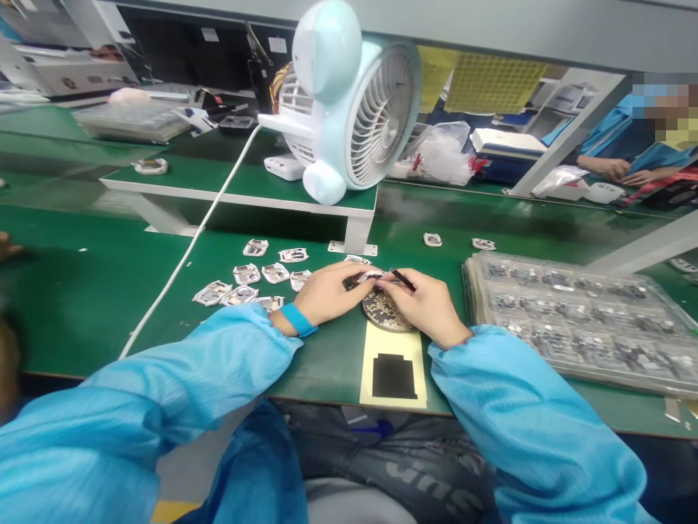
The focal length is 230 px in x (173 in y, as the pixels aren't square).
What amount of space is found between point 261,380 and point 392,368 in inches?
6.40

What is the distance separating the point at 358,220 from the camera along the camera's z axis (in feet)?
1.209

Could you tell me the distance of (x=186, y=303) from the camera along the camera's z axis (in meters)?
0.356

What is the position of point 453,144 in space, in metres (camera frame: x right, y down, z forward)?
(0.311, -0.462, 0.640)

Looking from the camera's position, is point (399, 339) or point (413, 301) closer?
point (413, 301)

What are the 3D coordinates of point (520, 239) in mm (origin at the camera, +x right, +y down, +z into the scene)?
(691, -118, 861)

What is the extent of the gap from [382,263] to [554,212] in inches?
26.26

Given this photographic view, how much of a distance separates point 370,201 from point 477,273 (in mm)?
246

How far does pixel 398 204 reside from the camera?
30.81 inches

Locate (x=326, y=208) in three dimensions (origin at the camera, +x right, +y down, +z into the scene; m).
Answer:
(-0.032, -0.106, 0.337)

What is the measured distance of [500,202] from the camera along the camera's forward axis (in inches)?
28.88

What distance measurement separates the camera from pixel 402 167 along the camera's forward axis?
0.702m

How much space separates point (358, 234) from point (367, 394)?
0.305 meters

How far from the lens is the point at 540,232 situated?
83.7cm

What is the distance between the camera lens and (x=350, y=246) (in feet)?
1.409

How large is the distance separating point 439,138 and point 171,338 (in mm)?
852

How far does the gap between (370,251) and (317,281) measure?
19.3 cm

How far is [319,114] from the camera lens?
0.742 feet

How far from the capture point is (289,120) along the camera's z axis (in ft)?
0.826
